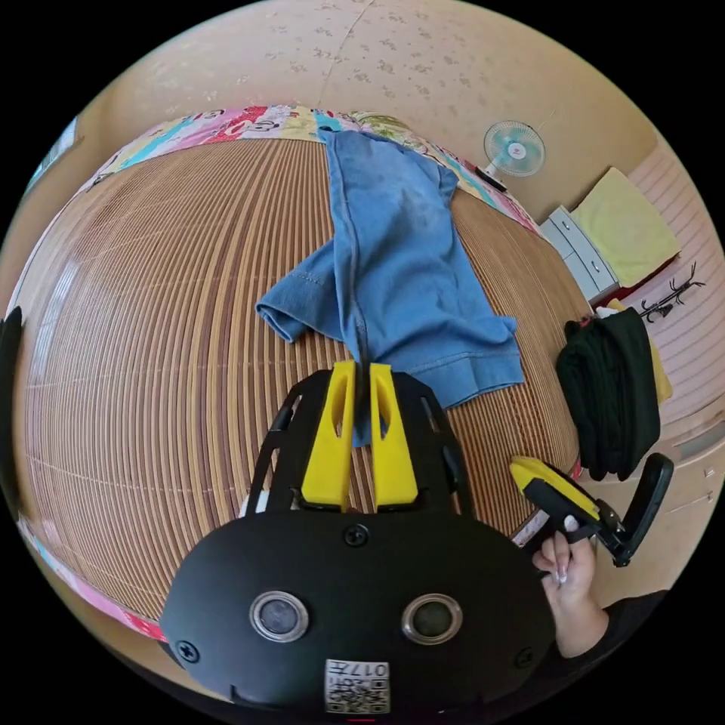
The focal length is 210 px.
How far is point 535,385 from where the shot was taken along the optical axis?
0.847ft

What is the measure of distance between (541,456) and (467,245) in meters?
0.361

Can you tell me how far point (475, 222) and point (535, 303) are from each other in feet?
0.759

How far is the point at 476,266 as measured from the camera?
0.303m

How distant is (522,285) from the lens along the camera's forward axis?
0.352 m

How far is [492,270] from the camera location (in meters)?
0.322

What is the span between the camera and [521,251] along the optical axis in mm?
441

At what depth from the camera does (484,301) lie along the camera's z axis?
267 mm

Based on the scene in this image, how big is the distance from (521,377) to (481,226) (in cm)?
38.0

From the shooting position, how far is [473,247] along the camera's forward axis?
0.327 m

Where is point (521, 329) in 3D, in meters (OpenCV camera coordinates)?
(0.253, -0.066, 0.289)

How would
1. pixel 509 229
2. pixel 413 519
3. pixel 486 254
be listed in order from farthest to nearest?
1. pixel 509 229
2. pixel 486 254
3. pixel 413 519

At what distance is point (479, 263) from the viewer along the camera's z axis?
31.2 cm

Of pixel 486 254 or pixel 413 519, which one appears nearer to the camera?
pixel 413 519

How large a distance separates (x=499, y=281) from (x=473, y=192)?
511 mm

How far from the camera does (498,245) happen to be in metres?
0.388

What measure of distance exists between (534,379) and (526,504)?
0.177 metres

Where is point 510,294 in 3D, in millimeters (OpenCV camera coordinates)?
(259, -134, 316)

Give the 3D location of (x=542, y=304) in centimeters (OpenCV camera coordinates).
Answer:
(39.2, -14.5, 36.3)

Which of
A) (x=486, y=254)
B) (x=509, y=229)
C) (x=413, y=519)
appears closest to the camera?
(x=413, y=519)

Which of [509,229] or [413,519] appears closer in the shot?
[413,519]

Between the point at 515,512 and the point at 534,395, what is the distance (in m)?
0.163
